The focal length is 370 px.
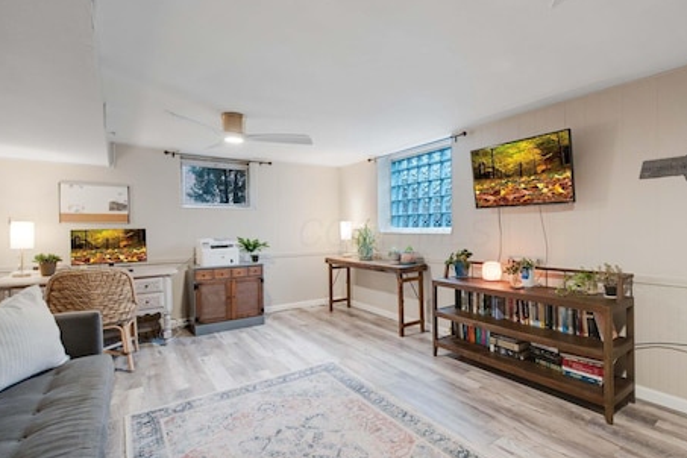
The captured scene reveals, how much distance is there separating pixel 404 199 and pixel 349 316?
1.75 meters

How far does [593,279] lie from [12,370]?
11.1 ft

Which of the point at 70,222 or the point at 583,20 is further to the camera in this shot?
the point at 70,222

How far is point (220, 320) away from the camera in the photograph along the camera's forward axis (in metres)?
4.65

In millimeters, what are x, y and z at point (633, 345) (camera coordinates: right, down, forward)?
(2046, 818, 2350)

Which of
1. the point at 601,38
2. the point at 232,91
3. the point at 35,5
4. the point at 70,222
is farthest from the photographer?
the point at 70,222

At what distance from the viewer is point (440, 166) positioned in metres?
4.30

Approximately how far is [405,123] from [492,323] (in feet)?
6.57

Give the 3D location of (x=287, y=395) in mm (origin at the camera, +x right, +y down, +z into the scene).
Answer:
(-379, 1215, 2799)

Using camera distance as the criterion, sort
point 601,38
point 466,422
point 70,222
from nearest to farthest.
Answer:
point 601,38 < point 466,422 < point 70,222

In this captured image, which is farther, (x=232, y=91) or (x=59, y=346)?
(x=232, y=91)

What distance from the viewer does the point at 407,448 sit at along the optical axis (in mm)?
2023

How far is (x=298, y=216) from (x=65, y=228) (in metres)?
2.63

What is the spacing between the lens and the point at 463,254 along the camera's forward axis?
3.52m

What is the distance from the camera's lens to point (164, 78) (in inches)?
103

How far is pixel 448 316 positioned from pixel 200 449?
6.81 ft

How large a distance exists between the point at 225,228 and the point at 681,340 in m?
4.95

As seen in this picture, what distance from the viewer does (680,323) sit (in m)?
2.15

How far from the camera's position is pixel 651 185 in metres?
2.27

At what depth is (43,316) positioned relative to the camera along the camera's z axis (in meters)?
2.26

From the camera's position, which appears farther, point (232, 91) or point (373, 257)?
point (373, 257)

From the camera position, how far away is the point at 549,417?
220 cm

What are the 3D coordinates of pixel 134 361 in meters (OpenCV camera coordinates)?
(-1.89, 1.23, 3.76)
